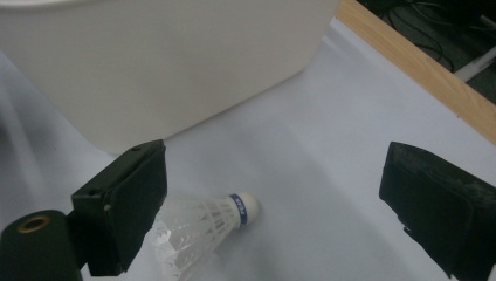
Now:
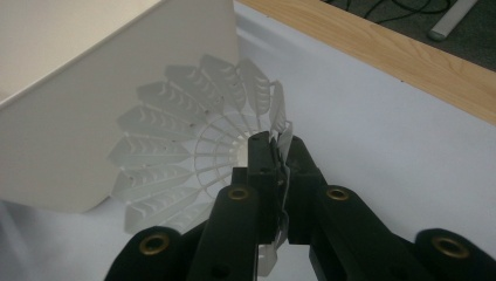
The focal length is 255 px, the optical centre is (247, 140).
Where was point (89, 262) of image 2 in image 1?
hidden
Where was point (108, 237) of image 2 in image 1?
hidden
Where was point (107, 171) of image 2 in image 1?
[168, 113]
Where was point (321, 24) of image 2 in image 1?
[381, 42]
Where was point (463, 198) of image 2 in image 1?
out of view
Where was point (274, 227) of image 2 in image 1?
on the gripper
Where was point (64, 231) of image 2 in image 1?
[89, 168]
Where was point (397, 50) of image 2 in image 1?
[448, 88]
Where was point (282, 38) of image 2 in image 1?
[349, 41]
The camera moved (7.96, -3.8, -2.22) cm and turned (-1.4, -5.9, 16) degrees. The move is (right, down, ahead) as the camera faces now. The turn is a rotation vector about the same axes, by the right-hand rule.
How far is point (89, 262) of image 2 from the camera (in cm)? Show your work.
Same point in image 1: hidden, so can't triangulate
Estimated depth ≈ 23.1 cm
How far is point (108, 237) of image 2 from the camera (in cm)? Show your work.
Same point in image 1: hidden, so can't triangulate
Estimated depth ≈ 24.1 cm
